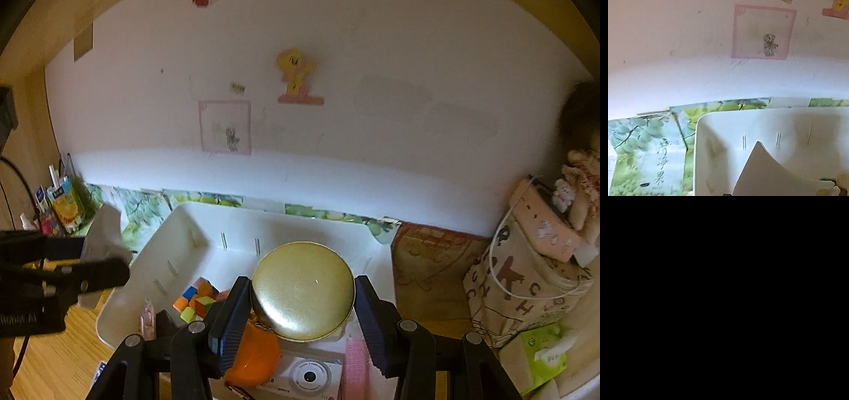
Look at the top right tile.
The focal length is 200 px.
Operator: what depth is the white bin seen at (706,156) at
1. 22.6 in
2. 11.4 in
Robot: 2
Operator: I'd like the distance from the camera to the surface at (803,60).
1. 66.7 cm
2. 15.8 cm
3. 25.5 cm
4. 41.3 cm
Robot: 3
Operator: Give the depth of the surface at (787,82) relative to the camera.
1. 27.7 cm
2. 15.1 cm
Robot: 1
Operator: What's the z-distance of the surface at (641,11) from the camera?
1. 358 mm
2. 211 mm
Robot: 2
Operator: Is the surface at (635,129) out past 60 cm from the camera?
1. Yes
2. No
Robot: 2
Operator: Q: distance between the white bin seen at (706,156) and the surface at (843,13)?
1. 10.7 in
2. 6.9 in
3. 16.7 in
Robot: 1
